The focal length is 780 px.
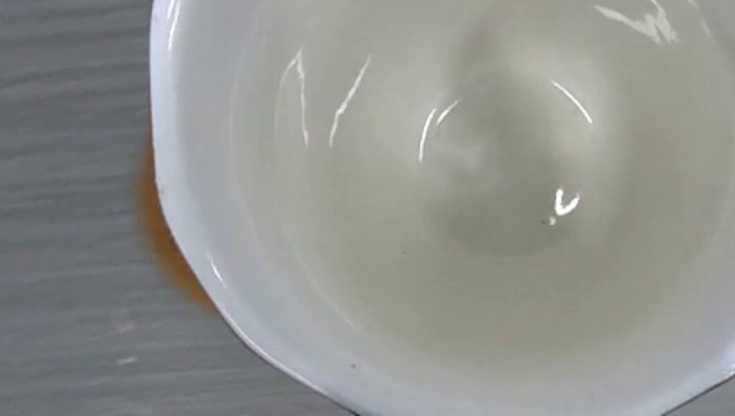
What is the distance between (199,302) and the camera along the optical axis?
0.35 metres

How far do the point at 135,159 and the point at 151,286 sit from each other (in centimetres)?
5.6

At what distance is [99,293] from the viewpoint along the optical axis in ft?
1.19

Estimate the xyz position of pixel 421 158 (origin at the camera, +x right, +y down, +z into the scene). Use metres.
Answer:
(0.009, -0.008, 0.123)

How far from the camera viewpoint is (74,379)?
36.1 centimetres

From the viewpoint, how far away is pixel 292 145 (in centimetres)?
10.6

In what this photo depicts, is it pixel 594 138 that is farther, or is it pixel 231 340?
pixel 231 340

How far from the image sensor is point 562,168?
12.0cm

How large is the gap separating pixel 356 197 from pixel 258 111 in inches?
0.77

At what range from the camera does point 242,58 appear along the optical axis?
0.10 meters

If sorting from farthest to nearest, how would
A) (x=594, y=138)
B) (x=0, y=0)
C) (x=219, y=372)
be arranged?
(x=0, y=0) > (x=219, y=372) > (x=594, y=138)

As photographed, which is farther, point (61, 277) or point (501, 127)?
point (61, 277)

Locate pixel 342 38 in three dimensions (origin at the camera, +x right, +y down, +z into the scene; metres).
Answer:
(-0.003, -0.023, 0.111)

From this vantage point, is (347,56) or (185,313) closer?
(347,56)

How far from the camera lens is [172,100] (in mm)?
95

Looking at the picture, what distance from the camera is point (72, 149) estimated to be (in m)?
0.37

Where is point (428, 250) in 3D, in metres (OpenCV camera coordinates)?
(0.009, 0.007, 0.117)

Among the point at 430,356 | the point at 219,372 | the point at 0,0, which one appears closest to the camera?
the point at 430,356

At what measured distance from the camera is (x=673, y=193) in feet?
0.35

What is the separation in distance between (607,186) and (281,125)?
0.160 feet

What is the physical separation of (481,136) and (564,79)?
1.6cm

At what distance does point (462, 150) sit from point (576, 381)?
45 millimetres
